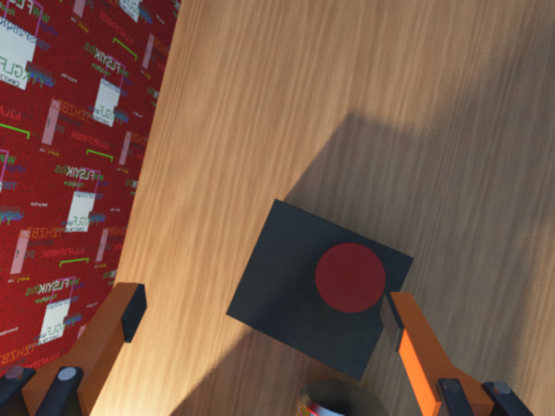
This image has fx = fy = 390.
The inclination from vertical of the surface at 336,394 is 0°.
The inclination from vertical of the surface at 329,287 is 90°.
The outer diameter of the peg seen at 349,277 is 49mm.
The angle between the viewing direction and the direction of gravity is 10°.
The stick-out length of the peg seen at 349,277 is 11mm.
